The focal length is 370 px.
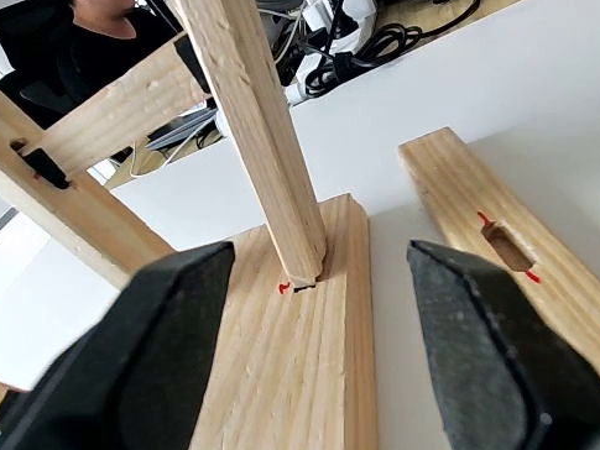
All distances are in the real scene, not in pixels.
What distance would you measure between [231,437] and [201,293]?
0.100m

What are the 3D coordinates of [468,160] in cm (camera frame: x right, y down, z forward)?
(9.1, -3.5, 19.9)

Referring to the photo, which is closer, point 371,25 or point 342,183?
point 342,183

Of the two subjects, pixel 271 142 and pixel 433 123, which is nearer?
pixel 271 142

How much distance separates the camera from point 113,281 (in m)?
0.216

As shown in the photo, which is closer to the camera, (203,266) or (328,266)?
(203,266)

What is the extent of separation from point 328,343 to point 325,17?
1.554ft

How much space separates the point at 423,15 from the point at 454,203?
0.386m

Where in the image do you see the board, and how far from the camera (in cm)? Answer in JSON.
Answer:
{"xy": [296, 403], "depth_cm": 14.7}

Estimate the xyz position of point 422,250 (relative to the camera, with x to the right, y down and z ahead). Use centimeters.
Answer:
(3.1, 0.6, 9.3)

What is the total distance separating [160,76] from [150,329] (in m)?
0.128

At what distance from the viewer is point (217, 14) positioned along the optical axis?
0.420 ft

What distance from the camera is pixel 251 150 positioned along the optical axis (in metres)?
0.153

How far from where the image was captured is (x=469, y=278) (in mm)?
70

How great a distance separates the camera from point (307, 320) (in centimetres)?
17.3

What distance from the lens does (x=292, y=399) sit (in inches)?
5.89

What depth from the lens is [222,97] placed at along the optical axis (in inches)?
5.65

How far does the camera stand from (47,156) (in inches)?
7.61
